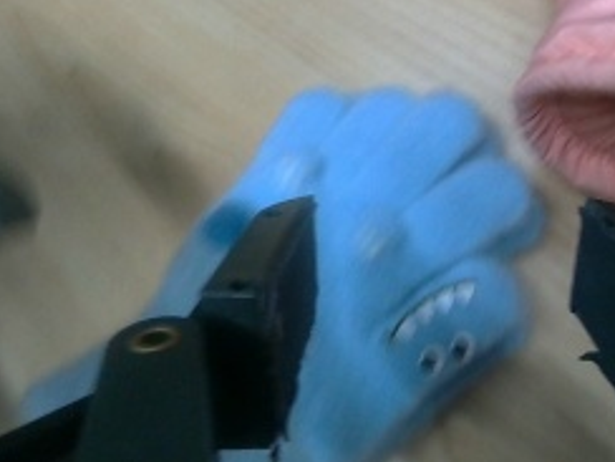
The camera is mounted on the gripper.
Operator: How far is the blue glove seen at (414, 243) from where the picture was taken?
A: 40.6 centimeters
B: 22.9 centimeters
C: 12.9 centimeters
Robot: C: 12.9 centimeters
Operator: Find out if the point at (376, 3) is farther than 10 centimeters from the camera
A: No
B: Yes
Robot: B: Yes
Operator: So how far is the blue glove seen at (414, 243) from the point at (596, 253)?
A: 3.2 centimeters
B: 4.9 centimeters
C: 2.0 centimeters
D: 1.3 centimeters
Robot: B: 4.9 centimeters
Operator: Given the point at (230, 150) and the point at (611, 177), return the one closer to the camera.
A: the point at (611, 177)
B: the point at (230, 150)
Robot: A: the point at (611, 177)
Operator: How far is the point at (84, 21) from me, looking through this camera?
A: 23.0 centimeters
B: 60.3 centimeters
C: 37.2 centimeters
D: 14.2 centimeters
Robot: A: 23.0 centimeters
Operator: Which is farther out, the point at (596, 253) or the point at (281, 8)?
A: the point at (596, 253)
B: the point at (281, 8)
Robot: B: the point at (281, 8)
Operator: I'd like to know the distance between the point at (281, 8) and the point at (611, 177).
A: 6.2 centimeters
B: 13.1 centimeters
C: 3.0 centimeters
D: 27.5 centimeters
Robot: B: 13.1 centimeters
